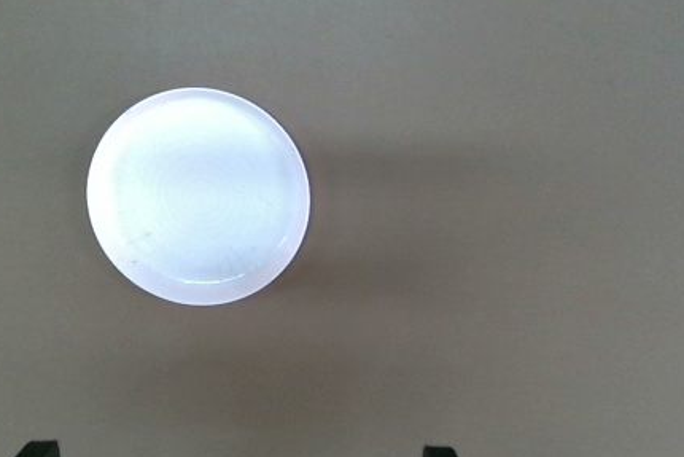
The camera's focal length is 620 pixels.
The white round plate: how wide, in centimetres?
18.7 cm
